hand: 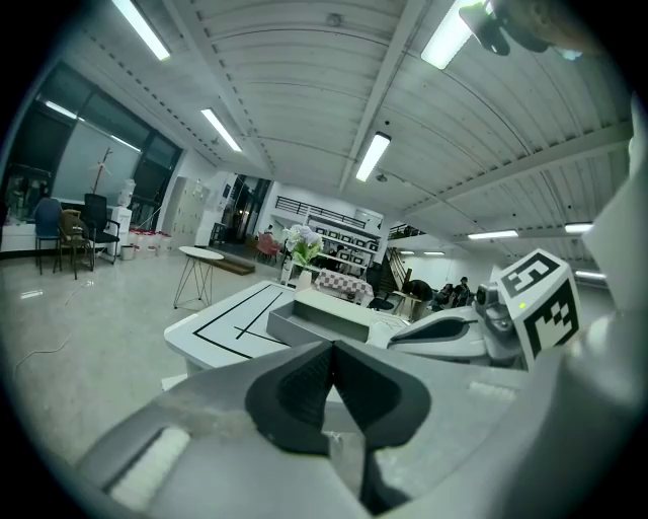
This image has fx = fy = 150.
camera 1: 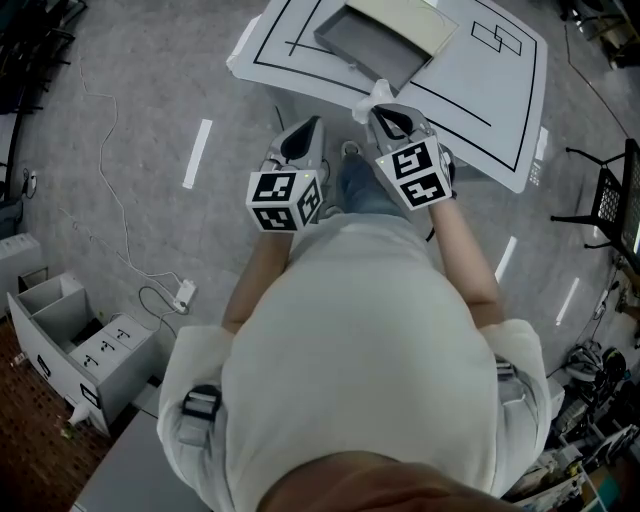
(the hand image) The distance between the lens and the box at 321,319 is forty centimetres.
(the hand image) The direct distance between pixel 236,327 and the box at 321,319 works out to twenty-one centimetres.
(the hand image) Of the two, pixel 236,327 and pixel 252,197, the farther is pixel 252,197.
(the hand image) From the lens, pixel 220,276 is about two hundred fifty-five centimetres away.
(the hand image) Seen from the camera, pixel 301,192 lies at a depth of three hundred eighty-eight centimetres.
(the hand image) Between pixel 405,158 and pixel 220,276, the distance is three hundred seventy-six centimetres.
